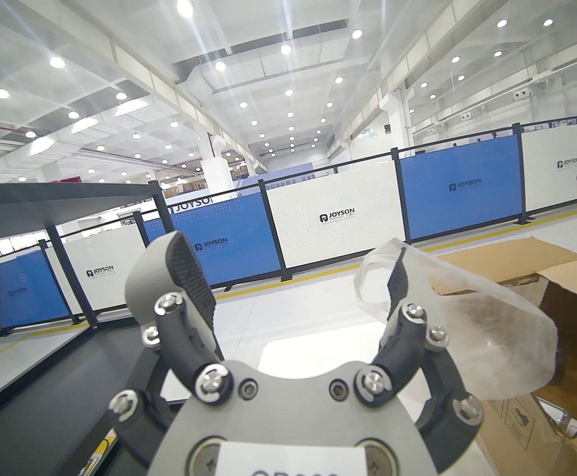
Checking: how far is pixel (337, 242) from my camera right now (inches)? 98.3 in
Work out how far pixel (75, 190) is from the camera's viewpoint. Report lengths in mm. 340 mm
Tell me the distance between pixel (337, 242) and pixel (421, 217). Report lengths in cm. 99.0 cm
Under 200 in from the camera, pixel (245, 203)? yes
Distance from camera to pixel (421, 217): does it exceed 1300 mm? yes
